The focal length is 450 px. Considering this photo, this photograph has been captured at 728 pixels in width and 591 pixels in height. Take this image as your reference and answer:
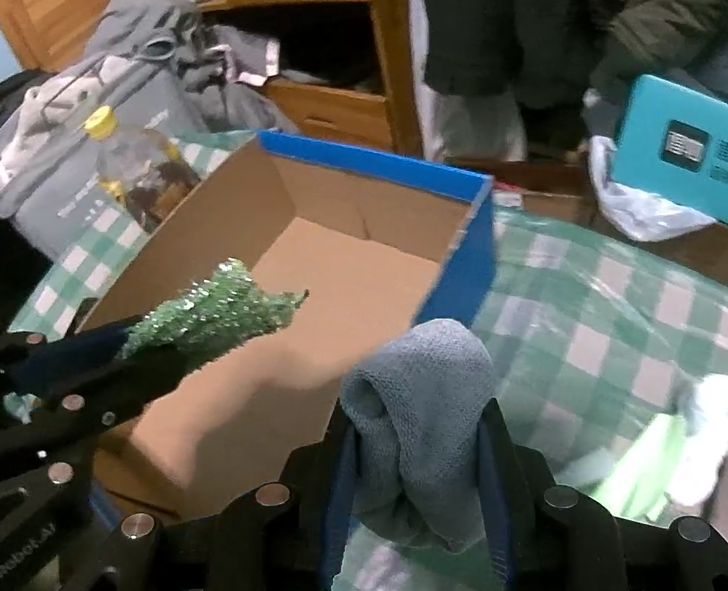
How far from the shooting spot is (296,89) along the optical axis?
36.26 inches

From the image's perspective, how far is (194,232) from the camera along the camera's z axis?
1.182ft

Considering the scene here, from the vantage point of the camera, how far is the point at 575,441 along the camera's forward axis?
0.272 metres

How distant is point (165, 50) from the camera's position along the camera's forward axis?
1.838 feet

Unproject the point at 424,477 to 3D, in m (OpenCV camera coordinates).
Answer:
(0.014, 0.046, 0.105)

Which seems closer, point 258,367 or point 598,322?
point 598,322

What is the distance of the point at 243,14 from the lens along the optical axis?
36.13 inches

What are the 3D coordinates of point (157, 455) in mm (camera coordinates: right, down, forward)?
(-179, 134, 339)

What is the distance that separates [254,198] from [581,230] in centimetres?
29.3

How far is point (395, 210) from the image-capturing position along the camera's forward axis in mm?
353

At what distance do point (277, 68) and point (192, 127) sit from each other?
1.225 feet

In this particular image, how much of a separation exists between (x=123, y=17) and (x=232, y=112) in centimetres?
34.4

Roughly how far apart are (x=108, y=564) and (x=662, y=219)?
542mm

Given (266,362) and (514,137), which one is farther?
(514,137)

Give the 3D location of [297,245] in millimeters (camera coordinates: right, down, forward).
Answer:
(-65, -49, 434)

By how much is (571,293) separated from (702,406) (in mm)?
137

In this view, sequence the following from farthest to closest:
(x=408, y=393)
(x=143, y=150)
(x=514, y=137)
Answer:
(x=514, y=137)
(x=143, y=150)
(x=408, y=393)

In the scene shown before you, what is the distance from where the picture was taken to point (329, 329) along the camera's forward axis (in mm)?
371

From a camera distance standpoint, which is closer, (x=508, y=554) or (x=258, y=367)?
(x=508, y=554)

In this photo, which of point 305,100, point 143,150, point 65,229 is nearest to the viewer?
point 143,150

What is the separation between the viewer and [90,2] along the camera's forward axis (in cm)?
80.4

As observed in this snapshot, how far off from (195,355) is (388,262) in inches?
10.42

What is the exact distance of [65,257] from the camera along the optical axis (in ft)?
1.691
